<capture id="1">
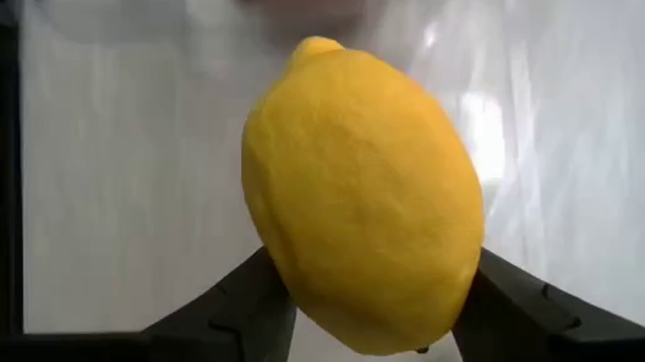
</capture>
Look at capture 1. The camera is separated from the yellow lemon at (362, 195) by 75 mm.
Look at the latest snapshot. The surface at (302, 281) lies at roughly 80 mm from the camera.
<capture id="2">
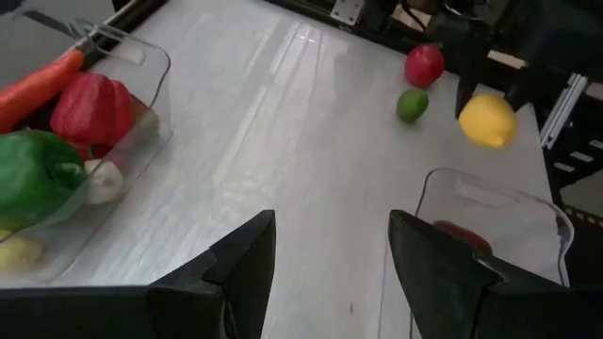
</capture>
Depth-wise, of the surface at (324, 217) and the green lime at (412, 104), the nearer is the surface at (324, 217).
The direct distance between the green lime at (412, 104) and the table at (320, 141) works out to 161 mm.
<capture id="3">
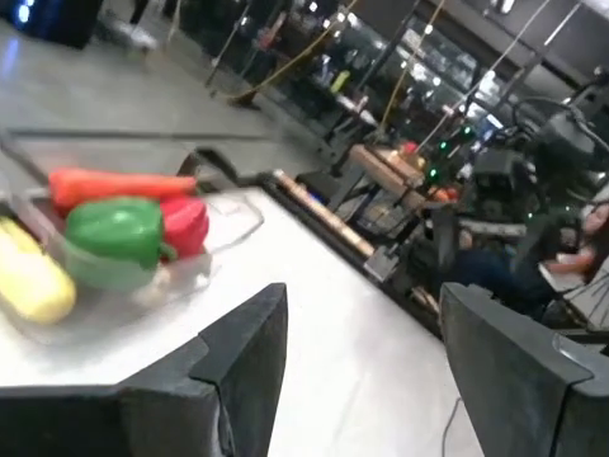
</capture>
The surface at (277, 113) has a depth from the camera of 4704 mm.
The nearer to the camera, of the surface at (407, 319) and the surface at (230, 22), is the surface at (407, 319).
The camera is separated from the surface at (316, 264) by 742 mm.
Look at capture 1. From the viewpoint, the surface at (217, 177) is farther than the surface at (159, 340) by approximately 200 mm.
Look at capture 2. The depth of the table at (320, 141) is 445 mm.
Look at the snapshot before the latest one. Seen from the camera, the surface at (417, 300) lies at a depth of 84 mm.
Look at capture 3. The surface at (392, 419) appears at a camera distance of 516 mm.
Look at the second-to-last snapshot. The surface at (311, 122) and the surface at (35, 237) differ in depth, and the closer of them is the surface at (35, 237).
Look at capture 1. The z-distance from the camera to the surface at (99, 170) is 247 mm.
